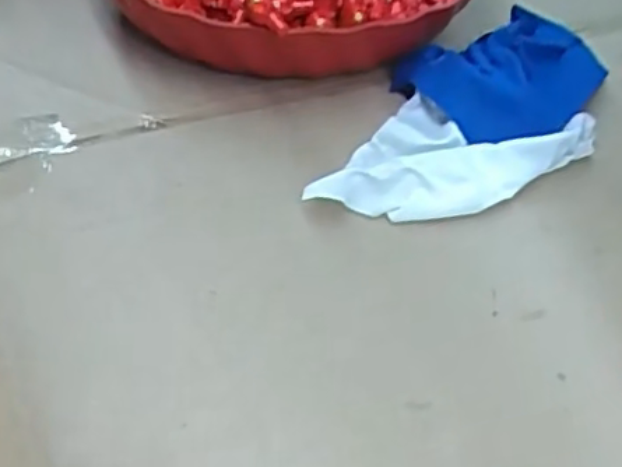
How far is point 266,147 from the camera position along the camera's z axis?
394mm

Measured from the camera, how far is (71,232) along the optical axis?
0.354 meters

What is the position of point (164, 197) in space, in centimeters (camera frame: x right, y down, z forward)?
(-7.0, -1.7, 36.7)

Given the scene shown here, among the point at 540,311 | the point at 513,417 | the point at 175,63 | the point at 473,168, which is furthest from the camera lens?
the point at 175,63

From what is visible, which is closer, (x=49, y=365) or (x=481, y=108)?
(x=49, y=365)

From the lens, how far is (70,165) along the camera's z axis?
0.380 metres

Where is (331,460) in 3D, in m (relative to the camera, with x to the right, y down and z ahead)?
(0.007, 0.083, 0.288)

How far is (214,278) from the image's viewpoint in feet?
1.091

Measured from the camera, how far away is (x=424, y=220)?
37.1 centimetres

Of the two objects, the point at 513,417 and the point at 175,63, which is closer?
the point at 513,417

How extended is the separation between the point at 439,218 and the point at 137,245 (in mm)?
139

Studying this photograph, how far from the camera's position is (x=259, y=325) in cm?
31.9

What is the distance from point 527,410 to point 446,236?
0.087 meters

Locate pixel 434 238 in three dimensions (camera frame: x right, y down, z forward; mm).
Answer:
(55, 2, 362)

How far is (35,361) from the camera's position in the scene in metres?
0.310

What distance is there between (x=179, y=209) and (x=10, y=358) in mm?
103

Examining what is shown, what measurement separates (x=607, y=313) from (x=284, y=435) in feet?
0.492

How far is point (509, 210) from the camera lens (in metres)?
0.377

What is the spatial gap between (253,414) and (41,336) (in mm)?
97

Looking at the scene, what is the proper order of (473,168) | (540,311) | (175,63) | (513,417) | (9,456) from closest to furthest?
(9,456) < (513,417) < (540,311) < (473,168) < (175,63)

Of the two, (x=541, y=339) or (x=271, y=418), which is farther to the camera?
(x=541, y=339)

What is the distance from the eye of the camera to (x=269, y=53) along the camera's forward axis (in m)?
0.406

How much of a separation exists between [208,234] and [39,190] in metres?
0.091
